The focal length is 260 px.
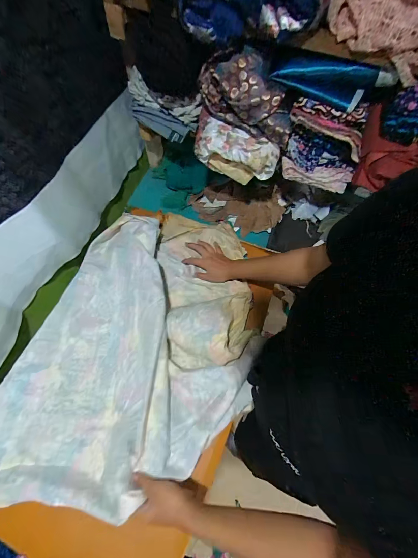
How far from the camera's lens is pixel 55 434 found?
0.515 meters

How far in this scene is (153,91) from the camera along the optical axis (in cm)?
66.4

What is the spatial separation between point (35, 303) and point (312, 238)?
874 millimetres

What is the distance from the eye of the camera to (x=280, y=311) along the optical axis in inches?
55.92

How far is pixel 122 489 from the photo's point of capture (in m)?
0.397

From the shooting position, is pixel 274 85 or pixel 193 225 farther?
pixel 193 225

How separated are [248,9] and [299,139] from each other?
255mm

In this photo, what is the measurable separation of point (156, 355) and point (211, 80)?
57.7 centimetres

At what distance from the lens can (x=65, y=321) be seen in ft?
2.037

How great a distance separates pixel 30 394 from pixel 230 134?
2.404 ft

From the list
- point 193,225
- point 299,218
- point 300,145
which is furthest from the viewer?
point 299,218

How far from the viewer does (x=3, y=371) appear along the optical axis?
678 mm

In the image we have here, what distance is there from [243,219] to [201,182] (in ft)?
0.688

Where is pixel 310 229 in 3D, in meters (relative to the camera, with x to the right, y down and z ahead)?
(0.346, -0.169, 0.872)

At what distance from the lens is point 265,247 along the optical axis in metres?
0.876

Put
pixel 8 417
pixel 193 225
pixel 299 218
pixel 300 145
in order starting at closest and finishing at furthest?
pixel 8 417 → pixel 300 145 → pixel 193 225 → pixel 299 218

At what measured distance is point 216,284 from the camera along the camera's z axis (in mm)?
656

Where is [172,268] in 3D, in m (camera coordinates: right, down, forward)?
(-0.096, -0.027, 0.670)

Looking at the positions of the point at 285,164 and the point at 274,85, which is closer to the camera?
the point at 274,85

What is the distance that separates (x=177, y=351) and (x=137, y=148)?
0.771 metres

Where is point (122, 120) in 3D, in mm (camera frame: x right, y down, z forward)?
(-274, -505, 817)

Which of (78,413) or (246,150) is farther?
(246,150)

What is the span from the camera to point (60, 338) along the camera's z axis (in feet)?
1.973
